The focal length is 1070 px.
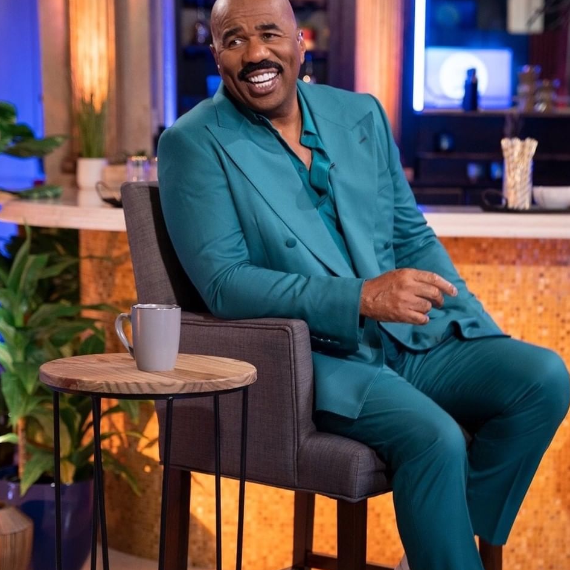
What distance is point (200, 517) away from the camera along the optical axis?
10.4 ft

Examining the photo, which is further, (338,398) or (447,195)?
(447,195)

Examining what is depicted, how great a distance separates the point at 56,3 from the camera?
655 cm

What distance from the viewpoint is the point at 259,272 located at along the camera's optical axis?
2.11m

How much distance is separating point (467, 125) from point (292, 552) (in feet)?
16.2

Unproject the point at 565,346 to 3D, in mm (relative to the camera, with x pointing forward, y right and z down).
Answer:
(3064, 798, 174)

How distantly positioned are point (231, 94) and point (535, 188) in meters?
1.14

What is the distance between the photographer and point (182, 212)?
215 cm

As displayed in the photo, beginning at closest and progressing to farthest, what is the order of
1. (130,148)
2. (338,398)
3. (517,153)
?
(338,398)
(517,153)
(130,148)

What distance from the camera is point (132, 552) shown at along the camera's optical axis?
332 centimetres

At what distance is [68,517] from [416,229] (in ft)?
4.55

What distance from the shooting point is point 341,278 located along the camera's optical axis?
6.83 feet

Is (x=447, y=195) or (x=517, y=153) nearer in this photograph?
(x=517, y=153)

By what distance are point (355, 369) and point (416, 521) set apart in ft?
1.06

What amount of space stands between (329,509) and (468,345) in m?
1.05

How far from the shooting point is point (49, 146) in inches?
167

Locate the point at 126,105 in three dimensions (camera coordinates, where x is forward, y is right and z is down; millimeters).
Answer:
(6665, -985, -1117)

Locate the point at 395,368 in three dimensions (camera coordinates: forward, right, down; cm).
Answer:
(228, 24, 18)

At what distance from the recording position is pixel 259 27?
224 cm

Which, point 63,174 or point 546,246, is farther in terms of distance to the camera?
point 63,174

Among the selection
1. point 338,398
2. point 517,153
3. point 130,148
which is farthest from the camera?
point 130,148

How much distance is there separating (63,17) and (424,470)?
529cm

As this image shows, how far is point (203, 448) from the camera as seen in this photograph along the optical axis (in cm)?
214
